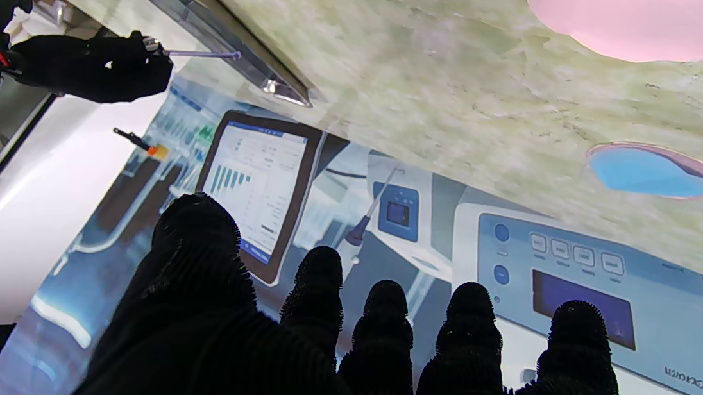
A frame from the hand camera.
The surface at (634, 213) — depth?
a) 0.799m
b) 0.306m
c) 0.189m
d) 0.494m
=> b)
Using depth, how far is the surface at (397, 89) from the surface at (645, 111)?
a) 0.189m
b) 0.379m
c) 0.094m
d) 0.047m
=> a)
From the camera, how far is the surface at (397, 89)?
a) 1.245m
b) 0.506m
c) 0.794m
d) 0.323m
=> d)
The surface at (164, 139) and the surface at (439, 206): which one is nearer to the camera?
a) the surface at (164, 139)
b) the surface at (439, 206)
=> b)
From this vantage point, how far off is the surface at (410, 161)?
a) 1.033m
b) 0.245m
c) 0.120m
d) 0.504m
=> d)
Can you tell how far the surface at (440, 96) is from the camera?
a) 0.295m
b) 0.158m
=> a)
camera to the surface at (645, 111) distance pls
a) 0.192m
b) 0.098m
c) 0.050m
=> a)
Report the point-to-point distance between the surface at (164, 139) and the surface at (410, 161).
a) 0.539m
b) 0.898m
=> b)
